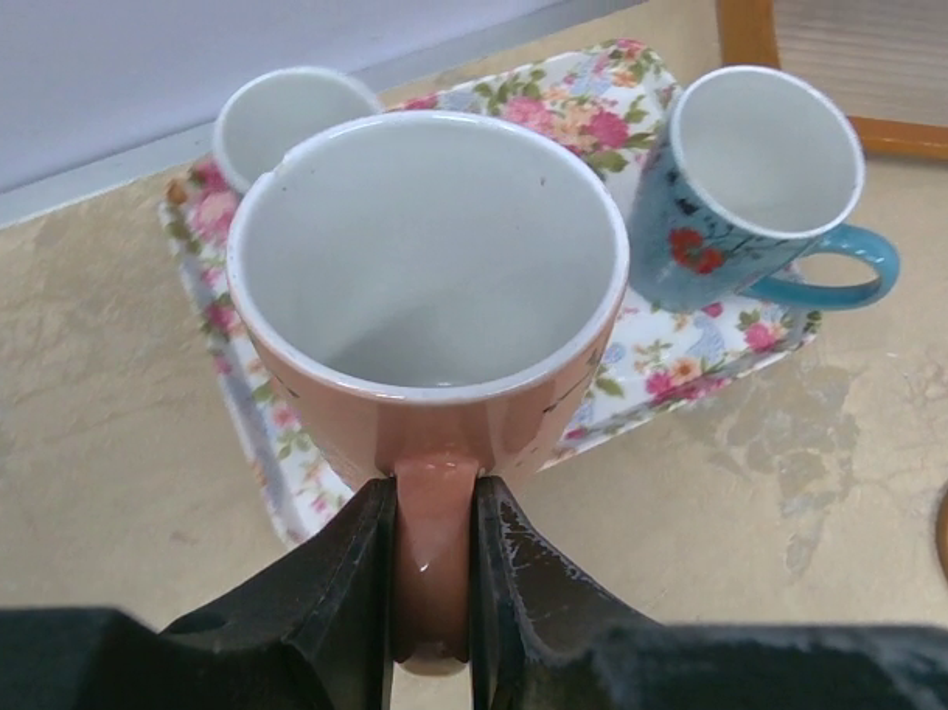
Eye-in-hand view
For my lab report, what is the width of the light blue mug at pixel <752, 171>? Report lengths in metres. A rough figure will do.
About 0.09 metres.
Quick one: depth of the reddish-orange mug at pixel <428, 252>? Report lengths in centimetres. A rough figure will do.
It's 18 centimetres away.
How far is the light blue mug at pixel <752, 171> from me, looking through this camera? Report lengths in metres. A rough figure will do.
That's 0.31 metres.
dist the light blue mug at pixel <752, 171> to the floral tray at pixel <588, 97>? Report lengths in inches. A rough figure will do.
Approximately 5 inches.
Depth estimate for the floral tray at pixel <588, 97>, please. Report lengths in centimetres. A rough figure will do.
Approximately 40 centimetres.
